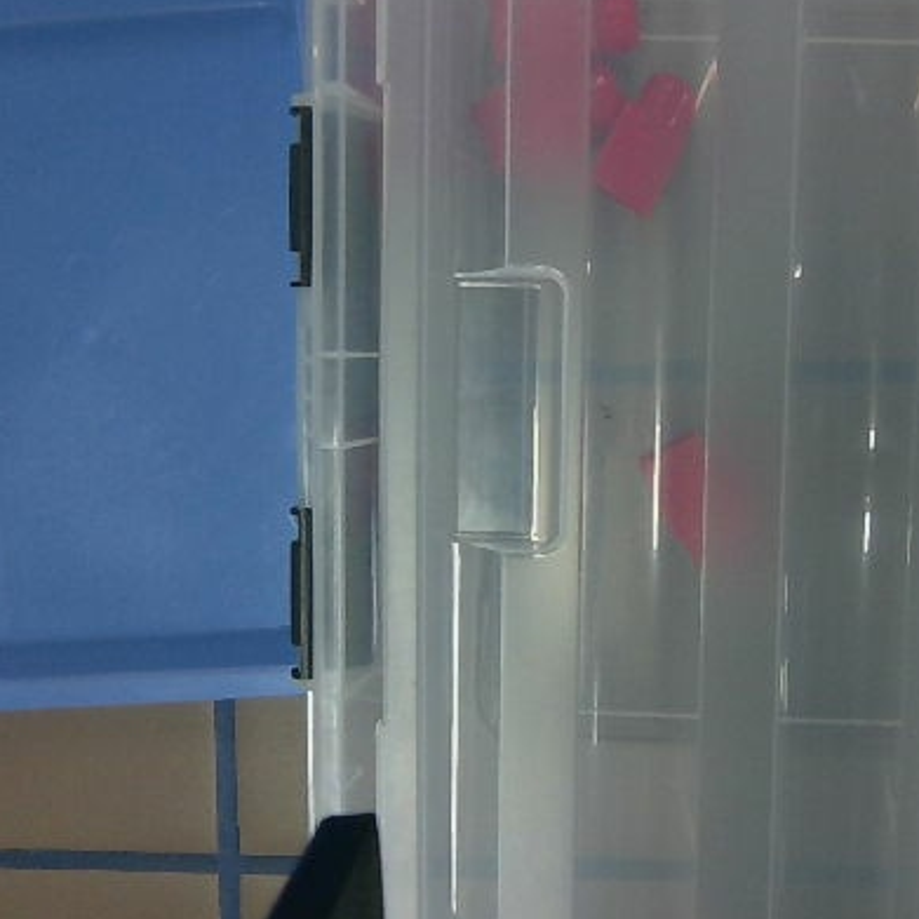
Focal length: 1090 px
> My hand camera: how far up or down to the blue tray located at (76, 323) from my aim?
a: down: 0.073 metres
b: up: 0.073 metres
b
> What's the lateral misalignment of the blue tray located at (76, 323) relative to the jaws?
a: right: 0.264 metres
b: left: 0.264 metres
b
